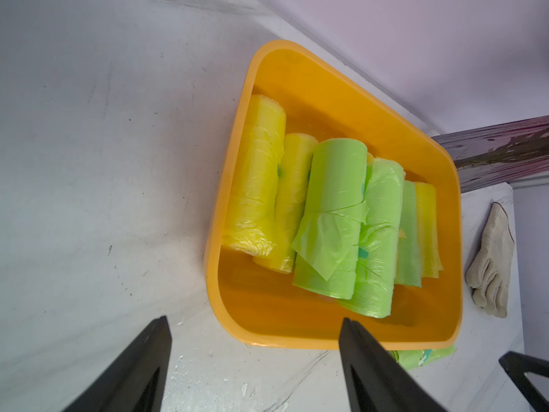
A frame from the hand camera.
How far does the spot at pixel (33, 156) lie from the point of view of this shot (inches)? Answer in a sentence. The spot at pixel (33, 156) has a depth from the camera of 6.4 inches.
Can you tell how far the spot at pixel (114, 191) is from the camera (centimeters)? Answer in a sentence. Relative to the camera, the spot at pixel (114, 191) sits at a depth of 18.8 centimeters.
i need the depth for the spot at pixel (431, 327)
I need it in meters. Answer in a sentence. The range from the camera to the spot at pixel (431, 327) is 0.315 meters.
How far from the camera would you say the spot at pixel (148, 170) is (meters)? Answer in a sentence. The spot at pixel (148, 170) lies at roughly 0.203 meters from the camera.
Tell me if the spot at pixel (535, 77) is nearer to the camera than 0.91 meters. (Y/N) Y
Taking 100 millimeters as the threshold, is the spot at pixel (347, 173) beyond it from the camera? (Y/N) Y
